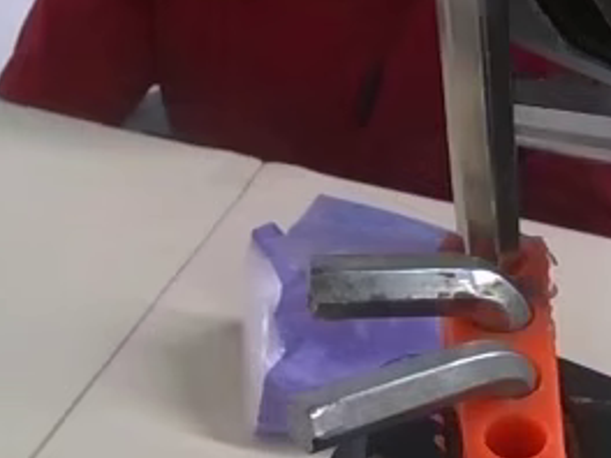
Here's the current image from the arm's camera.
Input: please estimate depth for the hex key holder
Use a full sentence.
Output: The z-distance from the camera to the hex key holder is 2.8 inches.
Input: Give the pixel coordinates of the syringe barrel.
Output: I don't see the syringe barrel anywhere in the frame.
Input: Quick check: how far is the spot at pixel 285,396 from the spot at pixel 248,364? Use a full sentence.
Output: The direct distance between the spot at pixel 285,396 and the spot at pixel 248,364 works out to 1.1 inches.
